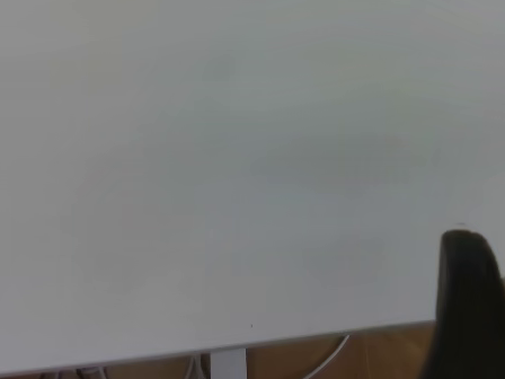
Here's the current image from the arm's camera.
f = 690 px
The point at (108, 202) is 0.0 centimetres above the table.
